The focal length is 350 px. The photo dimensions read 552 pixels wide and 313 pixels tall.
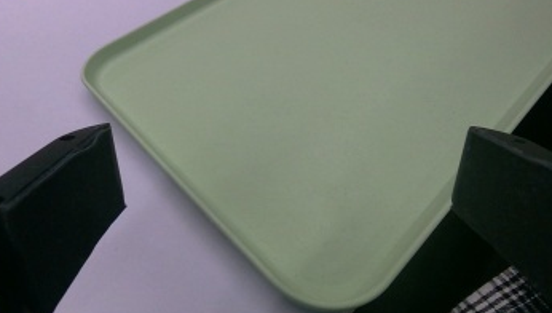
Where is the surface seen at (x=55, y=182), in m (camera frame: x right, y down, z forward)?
(-0.045, 0.005, 0.068)

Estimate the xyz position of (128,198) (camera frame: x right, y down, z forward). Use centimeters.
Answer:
(-8.7, 2.5, 20.0)

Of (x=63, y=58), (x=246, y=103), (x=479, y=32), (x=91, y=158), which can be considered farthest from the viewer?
(x=63, y=58)

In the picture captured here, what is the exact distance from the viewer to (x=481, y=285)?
0.532ft

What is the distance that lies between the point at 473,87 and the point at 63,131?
0.931 ft

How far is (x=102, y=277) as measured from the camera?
173mm

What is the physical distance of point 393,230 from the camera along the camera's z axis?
177mm

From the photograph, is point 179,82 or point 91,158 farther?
point 179,82

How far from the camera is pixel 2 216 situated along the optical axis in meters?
0.056

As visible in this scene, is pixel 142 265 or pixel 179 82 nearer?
pixel 142 265

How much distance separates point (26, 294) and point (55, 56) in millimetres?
297

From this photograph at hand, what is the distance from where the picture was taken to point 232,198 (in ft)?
0.637

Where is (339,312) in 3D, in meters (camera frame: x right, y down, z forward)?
(0.028, 0.069, 0.157)

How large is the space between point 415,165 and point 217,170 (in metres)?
0.114

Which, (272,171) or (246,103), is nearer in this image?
(272,171)

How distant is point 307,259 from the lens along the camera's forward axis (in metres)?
0.171

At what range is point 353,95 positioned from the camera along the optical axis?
0.777 ft

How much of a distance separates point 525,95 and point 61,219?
0.262 m

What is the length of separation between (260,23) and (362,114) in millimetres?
131

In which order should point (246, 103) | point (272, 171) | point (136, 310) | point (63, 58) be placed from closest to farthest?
point (136, 310)
point (272, 171)
point (246, 103)
point (63, 58)

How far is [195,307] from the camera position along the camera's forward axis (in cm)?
16.2

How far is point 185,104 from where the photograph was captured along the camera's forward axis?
9.54 inches

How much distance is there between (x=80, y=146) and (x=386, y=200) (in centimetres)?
15.4
